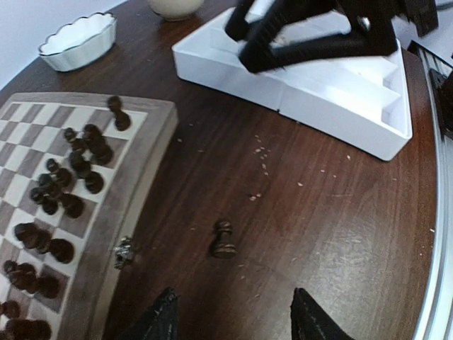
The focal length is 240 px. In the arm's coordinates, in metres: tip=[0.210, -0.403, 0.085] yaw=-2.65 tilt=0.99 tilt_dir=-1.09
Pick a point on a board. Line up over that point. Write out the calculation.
Board: pixel (33, 118)
Where the gripper would land: (234, 305)
Error right in the image ≈ -0.239 m
Error up in the image ≈ 0.163 m
Image right, in the arm's axes = (cos(yaw), sin(yaw)) = (cos(-2.65), sin(-2.65)) = (-0.882, -0.472)
Image up, in the arm's axes = (-sin(yaw), cos(yaw)) = (0.472, -0.882)
Move = error right × image right + error up × image up = -0.239 × (-0.882, -0.472) + 0.163 × (0.472, -0.882) = (0.288, -0.031) m
New position = tip + move = (0.210, -0.403) + (0.288, -0.031) = (0.498, -0.434) m
Distance to move = √(0.288² + (-0.031)²) = 0.290 m
Lined up before moving (within 0.02 m)? 0.290 ≥ 0.02, so no
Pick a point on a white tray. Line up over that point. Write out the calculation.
White tray: pixel (351, 98)
Where the gripper would land: (234, 305)
Error right in the image ≈ 0.144 m
Error up in the image ≈ 0.217 m
Image right, in the arm's axes = (cos(yaw), sin(yaw)) = (cos(-2.65), sin(-2.65)) = (-0.882, -0.472)
Image up, in the arm's axes = (-sin(yaw), cos(yaw)) = (0.472, -0.882)
Move = error right × image right + error up × image up = 0.144 × (-0.882, -0.472) + 0.217 × (0.472, -0.882) = (-0.025, -0.259) m
New position = tip + move = (0.210, -0.403) + (-0.025, -0.259) = (0.185, -0.662) m
Distance to move = √((-0.025)² + (-0.259)²) = 0.260 m
Lined up before moving (within 0.02 m)? 0.260 ≥ 0.02, so no
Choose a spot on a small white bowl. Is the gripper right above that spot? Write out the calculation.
Small white bowl: pixel (92, 39)
Where the gripper would land: (234, 305)
Error right in the image ≈ -0.207 m
Error up in the image ≈ 0.304 m
Image right, in the arm's axes = (cos(yaw), sin(yaw)) = (cos(-2.65), sin(-2.65)) = (-0.882, -0.472)
Image up, in the arm's axes = (-sin(yaw), cos(yaw)) = (0.472, -0.882)
Move = error right × image right + error up × image up = -0.207 × (-0.882, -0.472) + 0.304 × (0.472, -0.882) = (0.326, -0.170) m
New position = tip + move = (0.210, -0.403) + (0.326, -0.170) = (0.536, -0.573) m
Distance to move = √(0.326² + (-0.170)²) = 0.368 m
Lined up (within 0.02 m)? 0.368 ≥ 0.02, so no
